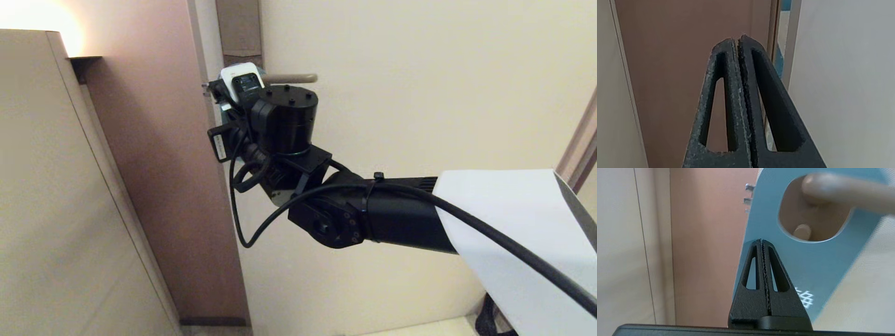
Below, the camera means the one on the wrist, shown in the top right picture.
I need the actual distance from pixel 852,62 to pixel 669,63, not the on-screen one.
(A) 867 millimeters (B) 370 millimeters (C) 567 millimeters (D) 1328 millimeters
B
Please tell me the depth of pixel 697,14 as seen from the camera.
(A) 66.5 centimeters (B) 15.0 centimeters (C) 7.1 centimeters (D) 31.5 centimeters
A
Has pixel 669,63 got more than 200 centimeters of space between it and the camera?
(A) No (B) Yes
A
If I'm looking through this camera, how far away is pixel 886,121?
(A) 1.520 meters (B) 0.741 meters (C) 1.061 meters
B
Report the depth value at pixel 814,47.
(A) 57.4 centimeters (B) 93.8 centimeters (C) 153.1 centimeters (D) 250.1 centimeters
A
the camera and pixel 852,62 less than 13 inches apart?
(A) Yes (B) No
B
